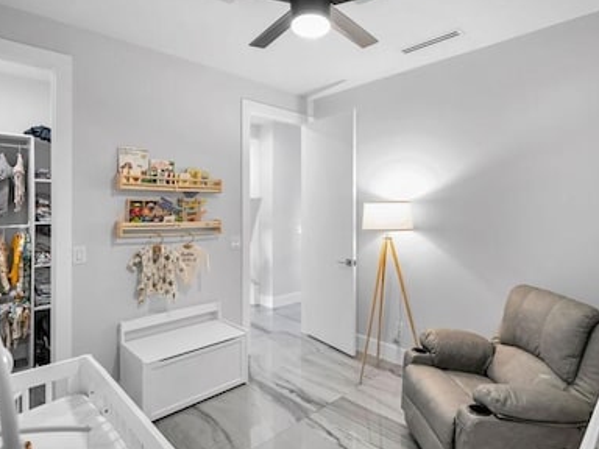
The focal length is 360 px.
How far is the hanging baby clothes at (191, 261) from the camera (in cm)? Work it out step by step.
Endpoints: (191, 241), (191, 285)
Actual span ≈ 35.6 cm
Span in pixels = 285 − 241 = 44 px
Distance = focal length × actual span / span in pixels = 360 × 35.6 / 44 = 291.3 cm
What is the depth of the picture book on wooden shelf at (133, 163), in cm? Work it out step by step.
Endpoints: (132, 147), (132, 183)
Actual span ≈ 26.4 cm
Span in pixels = 183 − 147 = 36 px
Distance = focal length × actual span / span in pixels = 360 × 26.4 / 36 = 264.0 cm
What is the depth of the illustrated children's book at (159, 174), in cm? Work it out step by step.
Endpoints: (142, 174), (175, 174)
Actual span ≈ 25.8 cm
Span in pixels = 175 − 142 = 33 px
Distance = focal length × actual span / span in pixels = 360 × 25.8 / 33 = 281.5 cm
